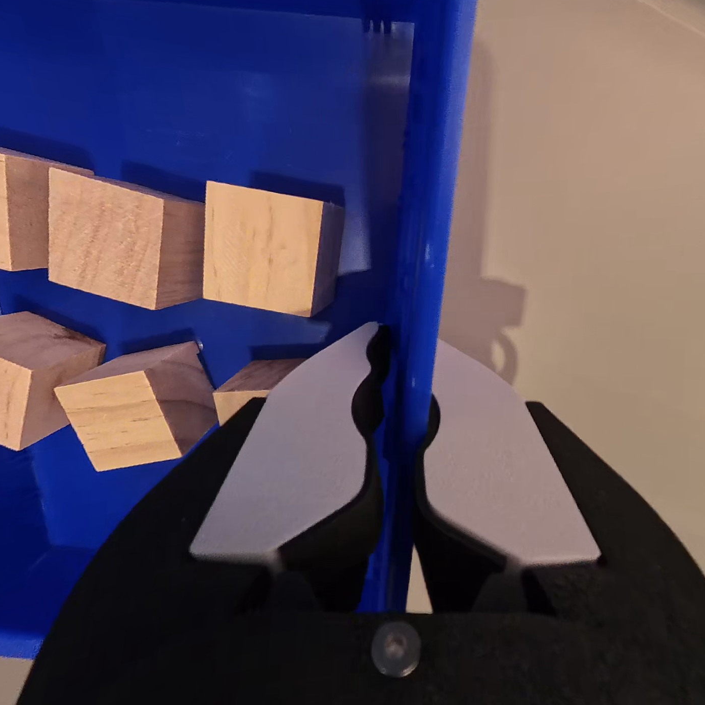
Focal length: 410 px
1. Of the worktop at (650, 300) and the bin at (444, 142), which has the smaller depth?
The bin
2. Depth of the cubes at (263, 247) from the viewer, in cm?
Around 14.6 centimetres
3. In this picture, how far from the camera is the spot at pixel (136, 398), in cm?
Around 17.3 centimetres
